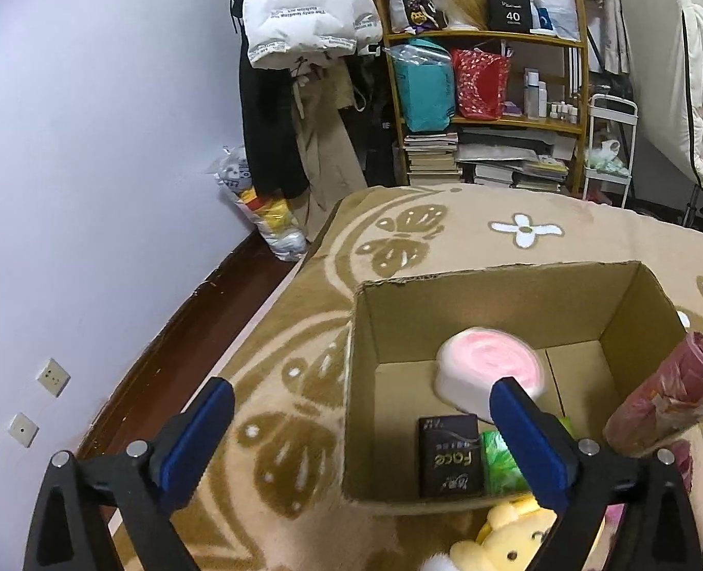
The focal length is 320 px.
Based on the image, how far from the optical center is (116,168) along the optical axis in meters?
0.692

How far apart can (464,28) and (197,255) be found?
1231 millimetres

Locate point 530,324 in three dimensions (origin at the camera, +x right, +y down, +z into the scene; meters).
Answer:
(0.152, 0.033, 0.238)

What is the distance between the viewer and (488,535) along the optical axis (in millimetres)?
139

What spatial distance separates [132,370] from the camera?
2.732ft

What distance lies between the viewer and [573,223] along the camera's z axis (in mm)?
399

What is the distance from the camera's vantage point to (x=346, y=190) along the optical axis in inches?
44.63

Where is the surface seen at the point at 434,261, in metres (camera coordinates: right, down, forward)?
(0.104, -0.030, 0.391)

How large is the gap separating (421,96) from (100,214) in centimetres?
104.6

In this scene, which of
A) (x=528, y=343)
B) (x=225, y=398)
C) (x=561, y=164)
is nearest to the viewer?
(x=225, y=398)

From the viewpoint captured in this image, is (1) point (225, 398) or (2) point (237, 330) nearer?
(1) point (225, 398)

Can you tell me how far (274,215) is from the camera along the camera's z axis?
1.102 metres

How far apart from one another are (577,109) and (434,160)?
594mm

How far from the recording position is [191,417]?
3.11 inches

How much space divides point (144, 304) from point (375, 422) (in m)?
0.936

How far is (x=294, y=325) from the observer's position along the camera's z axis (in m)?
0.373

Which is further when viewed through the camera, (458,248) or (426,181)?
(426,181)

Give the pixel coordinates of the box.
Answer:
(362, 366)
